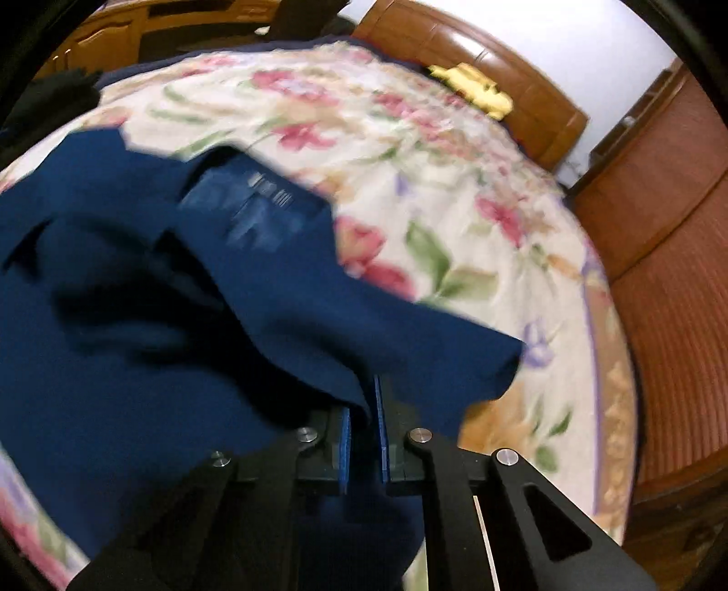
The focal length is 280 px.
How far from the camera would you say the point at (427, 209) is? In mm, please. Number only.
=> 351
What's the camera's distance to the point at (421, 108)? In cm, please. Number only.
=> 72.5
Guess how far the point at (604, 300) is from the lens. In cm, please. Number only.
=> 42.1
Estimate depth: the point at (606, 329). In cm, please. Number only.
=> 37.8
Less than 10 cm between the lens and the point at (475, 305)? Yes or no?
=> no
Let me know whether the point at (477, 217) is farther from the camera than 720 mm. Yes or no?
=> no
